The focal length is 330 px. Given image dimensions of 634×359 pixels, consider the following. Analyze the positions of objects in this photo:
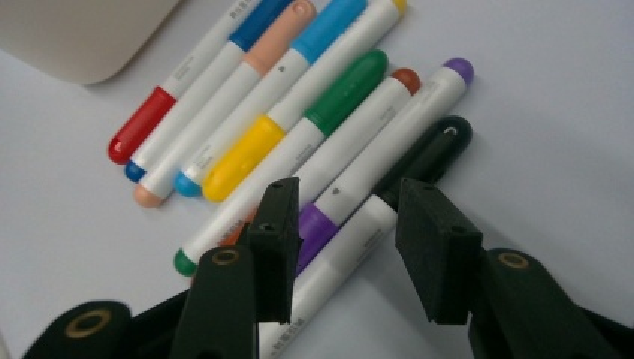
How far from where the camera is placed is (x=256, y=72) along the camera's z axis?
162 mm

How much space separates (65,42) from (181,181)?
0.100m

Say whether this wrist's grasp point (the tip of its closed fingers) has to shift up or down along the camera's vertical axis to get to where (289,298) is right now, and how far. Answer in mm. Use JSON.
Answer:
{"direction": "down", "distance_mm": 21}

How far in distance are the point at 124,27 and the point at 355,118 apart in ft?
0.480

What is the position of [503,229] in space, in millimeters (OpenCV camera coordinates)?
(72, 19, 125)

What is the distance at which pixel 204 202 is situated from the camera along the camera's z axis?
0.533 ft

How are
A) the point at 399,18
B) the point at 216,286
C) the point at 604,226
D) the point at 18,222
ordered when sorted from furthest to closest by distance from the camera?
the point at 18,222
the point at 399,18
the point at 604,226
the point at 216,286

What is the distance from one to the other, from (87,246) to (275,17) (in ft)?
0.521

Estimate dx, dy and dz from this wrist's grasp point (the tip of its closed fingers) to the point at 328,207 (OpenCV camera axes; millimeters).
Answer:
(-4, 2, 19)

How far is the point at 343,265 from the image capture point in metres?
0.125

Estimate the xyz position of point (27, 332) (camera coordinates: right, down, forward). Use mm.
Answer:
(-150, 79, 168)

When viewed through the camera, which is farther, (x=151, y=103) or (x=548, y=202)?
(x=151, y=103)

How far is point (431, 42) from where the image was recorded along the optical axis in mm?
155

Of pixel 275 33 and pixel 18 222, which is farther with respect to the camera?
pixel 18 222

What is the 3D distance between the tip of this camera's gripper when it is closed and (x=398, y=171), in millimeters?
31

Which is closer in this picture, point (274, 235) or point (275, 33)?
point (274, 235)

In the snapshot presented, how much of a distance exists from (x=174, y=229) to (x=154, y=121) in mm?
58

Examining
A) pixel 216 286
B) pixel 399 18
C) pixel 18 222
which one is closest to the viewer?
pixel 216 286

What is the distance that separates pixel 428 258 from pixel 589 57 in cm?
12.5

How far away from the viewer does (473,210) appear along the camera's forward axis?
129 mm

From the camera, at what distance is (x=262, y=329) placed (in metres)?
0.124

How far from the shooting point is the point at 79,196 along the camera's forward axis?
0.606 ft

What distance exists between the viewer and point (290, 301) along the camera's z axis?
83 mm

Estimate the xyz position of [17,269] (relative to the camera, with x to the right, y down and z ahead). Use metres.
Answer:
(-0.168, 0.050, 0.181)

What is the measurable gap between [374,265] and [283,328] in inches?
1.71

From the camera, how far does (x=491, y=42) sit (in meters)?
0.147

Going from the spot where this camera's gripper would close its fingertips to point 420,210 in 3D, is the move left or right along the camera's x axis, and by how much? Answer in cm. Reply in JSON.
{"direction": "right", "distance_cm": 1.8}
